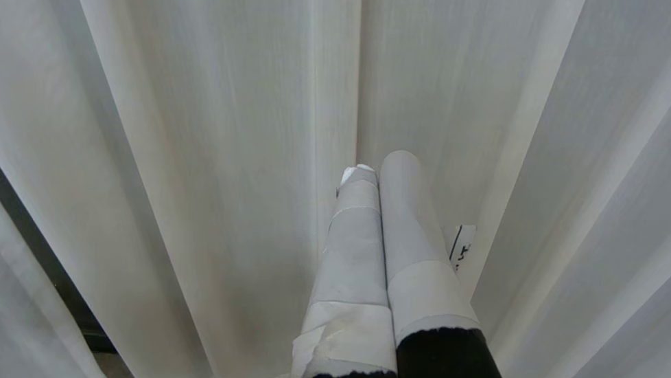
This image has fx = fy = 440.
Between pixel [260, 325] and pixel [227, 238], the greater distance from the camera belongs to pixel [260, 325].
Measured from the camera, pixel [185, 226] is 28.0 inches away.
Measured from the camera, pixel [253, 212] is 28.3 inches away.
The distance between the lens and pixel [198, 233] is 28.7 inches.
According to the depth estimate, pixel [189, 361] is 37.6 inches from the camera.
